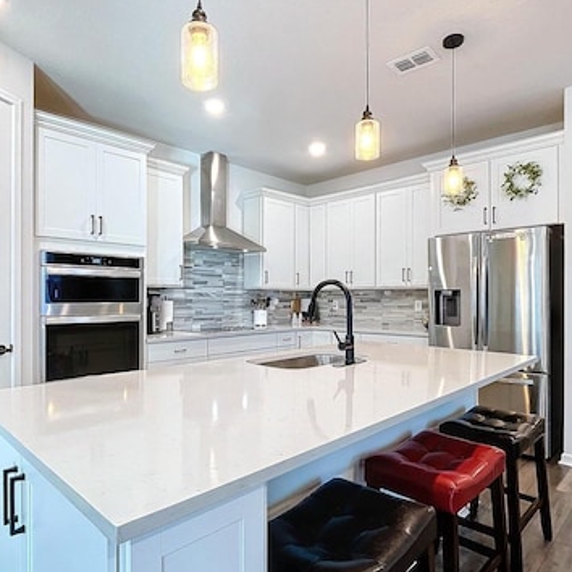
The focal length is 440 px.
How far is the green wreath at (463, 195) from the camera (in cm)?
359.2
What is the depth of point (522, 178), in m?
3.285
